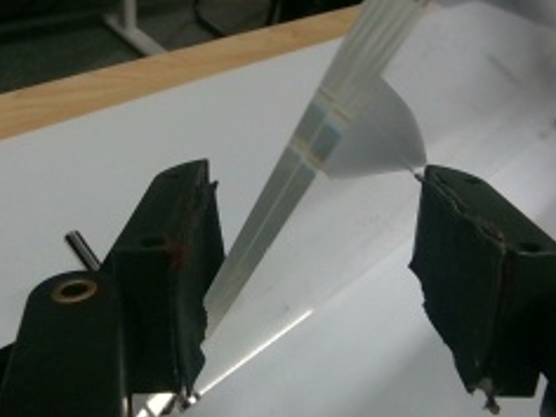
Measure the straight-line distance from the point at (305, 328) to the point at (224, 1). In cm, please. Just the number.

211.3

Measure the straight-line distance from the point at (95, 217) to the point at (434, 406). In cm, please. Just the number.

16.1

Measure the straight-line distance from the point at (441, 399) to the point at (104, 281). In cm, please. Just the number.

15.7

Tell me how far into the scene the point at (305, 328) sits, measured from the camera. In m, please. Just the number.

0.204

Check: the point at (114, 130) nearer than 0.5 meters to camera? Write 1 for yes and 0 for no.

1

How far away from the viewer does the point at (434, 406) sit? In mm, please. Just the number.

187

